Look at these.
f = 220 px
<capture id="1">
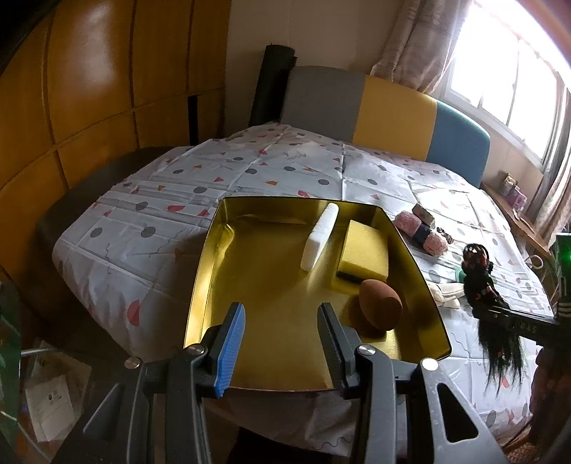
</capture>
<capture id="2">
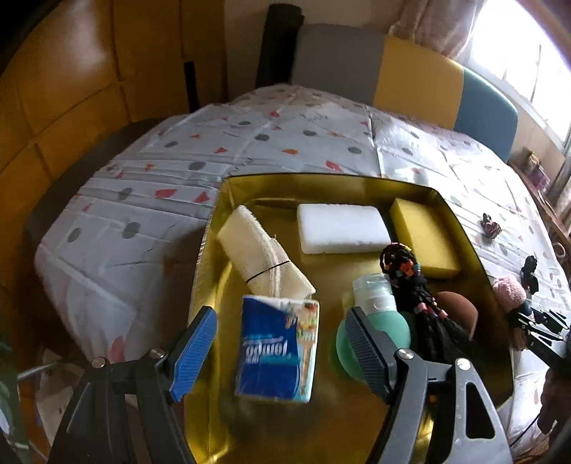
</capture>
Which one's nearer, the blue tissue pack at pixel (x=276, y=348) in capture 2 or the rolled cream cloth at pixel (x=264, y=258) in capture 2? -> blue tissue pack
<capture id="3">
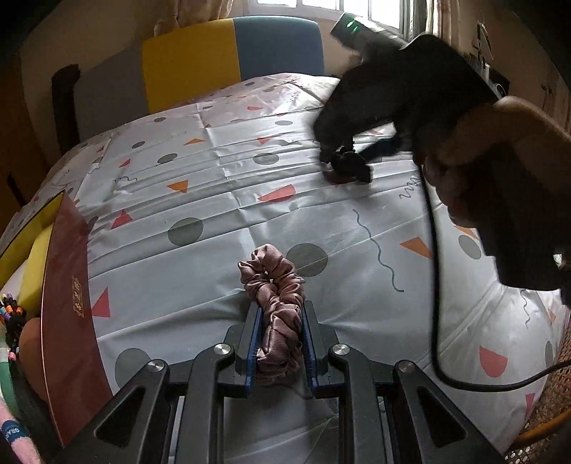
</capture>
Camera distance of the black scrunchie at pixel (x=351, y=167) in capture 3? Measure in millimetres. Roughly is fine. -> 203
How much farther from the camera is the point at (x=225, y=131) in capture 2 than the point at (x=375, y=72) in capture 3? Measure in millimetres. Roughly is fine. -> 337
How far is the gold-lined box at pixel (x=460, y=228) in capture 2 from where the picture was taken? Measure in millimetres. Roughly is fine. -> 195
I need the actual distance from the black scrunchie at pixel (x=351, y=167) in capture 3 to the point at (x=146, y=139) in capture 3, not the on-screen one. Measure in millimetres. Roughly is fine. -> 415
